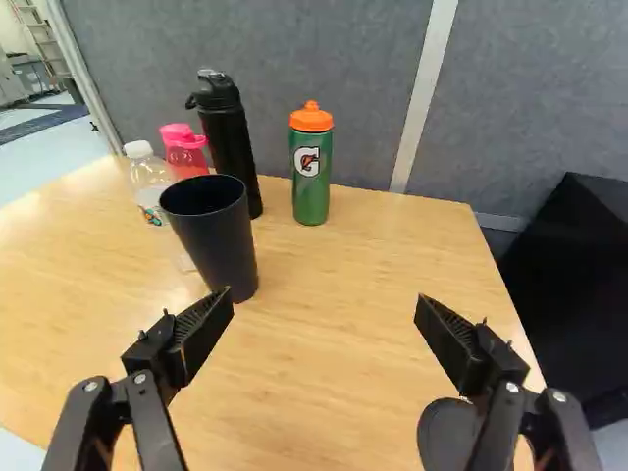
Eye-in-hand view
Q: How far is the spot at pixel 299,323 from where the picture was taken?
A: 0.328 m
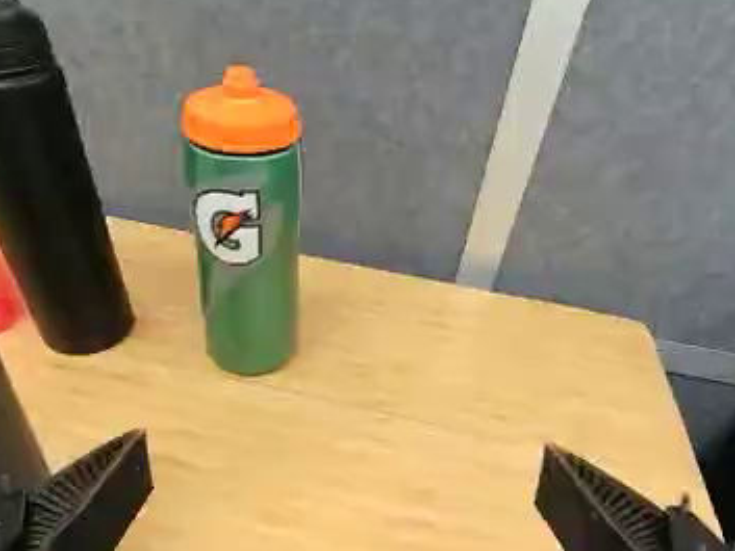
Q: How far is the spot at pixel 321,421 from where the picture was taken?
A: 0.366 m
